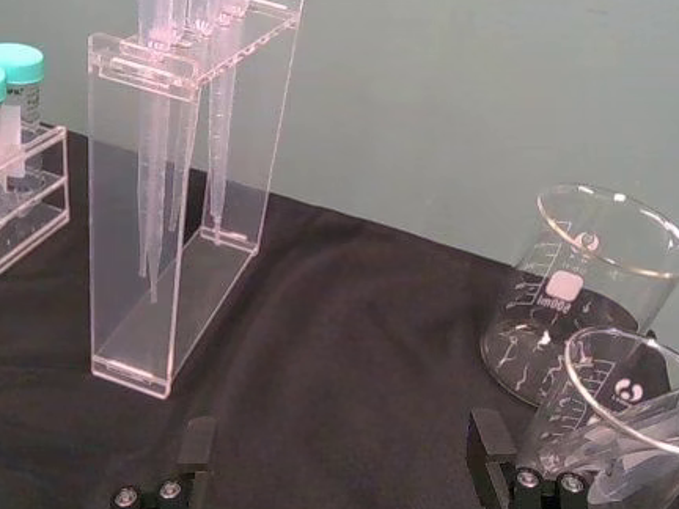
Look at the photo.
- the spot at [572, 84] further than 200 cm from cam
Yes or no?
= no
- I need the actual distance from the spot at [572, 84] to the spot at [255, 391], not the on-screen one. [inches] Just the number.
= 23.8
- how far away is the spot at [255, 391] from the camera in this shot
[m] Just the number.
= 0.359
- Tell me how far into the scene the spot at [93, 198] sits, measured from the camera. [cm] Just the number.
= 27.7
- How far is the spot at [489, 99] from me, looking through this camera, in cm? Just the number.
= 80.7
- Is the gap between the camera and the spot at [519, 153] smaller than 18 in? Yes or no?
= no
